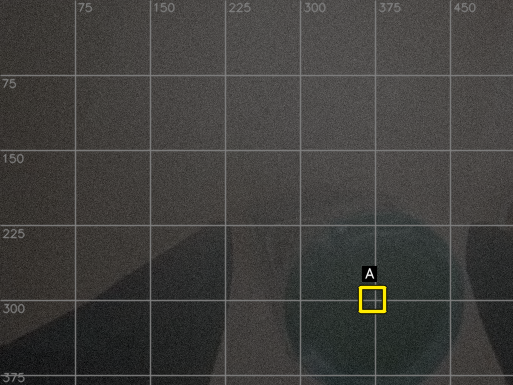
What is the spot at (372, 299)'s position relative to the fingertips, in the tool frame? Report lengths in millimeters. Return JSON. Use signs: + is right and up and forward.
{"right_mm": 4, "up_mm": -10, "forward_mm": -6}
